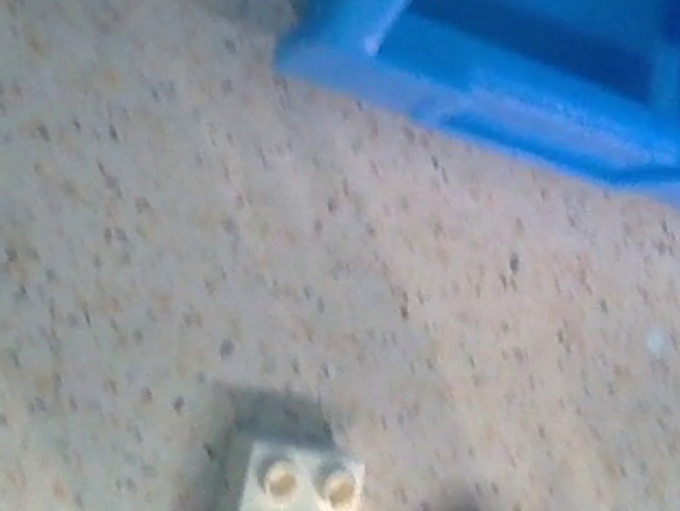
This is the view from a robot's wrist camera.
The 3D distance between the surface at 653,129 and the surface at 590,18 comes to 7 centimeters.
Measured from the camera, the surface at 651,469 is 28 centimeters away.
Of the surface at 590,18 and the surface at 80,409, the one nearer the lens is the surface at 80,409.
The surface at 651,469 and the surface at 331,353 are 12 centimeters apart.
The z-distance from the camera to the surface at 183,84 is 22 centimeters.
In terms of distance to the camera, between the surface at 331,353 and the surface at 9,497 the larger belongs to the surface at 331,353.
